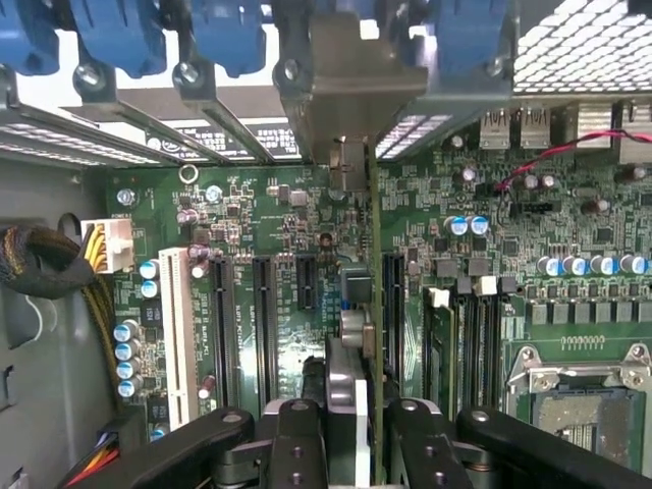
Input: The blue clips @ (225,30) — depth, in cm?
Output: 6.8 cm.
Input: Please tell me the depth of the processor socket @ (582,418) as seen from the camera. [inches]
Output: That's 7.8 in.
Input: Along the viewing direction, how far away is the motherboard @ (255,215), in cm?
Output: Somewhere near 19.1 cm.
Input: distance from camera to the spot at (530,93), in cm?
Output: Approximately 15.2 cm.
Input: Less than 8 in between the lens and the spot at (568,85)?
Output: yes
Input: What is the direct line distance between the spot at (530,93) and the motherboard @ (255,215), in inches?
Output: Best guess: 5.0 in.
